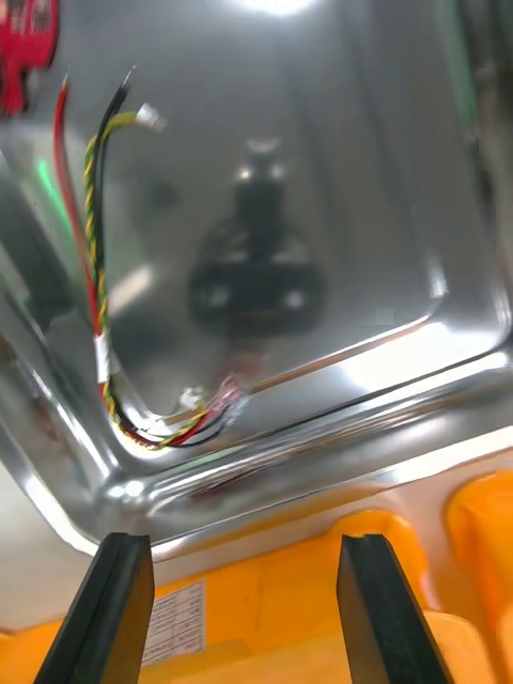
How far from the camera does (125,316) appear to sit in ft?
0.629

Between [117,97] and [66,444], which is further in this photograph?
[66,444]

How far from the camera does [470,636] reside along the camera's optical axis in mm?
163

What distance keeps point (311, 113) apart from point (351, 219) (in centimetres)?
4.4

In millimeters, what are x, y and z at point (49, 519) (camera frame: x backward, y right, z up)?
(-193, -91, -82)

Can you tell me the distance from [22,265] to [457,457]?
0.669ft

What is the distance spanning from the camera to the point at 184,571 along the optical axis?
24.4 cm

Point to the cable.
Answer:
(95, 258)

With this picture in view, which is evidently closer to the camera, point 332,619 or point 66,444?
point 332,619

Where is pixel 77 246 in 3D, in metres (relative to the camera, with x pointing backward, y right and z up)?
(-0.182, -0.073, 0.041)

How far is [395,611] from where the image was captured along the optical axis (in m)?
0.077

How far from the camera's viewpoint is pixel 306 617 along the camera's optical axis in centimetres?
18.3

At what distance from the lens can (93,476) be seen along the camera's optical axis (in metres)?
0.210

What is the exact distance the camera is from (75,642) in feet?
0.235

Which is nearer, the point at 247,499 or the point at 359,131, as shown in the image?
the point at 359,131

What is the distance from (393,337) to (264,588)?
14.2 cm

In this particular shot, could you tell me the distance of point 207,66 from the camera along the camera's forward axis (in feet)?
0.519

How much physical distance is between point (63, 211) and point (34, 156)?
0.076 feet
